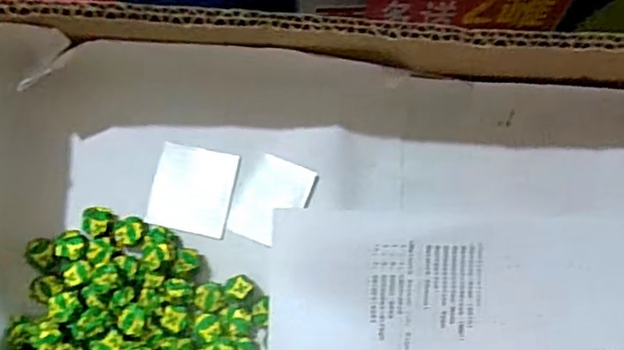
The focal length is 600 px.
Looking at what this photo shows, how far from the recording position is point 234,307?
244 mm

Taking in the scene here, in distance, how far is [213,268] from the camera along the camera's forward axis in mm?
253

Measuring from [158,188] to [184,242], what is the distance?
0.084 ft

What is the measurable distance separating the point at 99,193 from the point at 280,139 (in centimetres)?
8.1

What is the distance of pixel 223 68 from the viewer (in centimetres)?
51.2

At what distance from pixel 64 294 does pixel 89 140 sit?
0.07 metres

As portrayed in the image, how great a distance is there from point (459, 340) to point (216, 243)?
0.11 metres

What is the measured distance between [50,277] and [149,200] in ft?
0.17

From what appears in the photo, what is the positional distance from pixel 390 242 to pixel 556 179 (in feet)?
0.25

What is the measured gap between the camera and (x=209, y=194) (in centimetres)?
25.7

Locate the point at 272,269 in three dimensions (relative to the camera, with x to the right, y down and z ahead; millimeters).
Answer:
(-16, 38, 242)

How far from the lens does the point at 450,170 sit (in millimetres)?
261

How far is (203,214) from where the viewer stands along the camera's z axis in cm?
25.6

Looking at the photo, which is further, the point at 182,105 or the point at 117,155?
the point at 182,105

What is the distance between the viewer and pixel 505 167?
0.26 meters

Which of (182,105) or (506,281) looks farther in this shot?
(182,105)

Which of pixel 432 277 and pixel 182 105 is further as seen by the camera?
pixel 182 105

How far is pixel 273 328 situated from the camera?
0.783ft

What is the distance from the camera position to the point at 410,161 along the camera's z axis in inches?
10.35

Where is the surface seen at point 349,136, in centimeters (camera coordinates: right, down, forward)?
(1.6, -1.7, 26.2)

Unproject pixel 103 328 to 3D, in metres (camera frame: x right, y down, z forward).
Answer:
(-0.082, 0.060, 0.237)
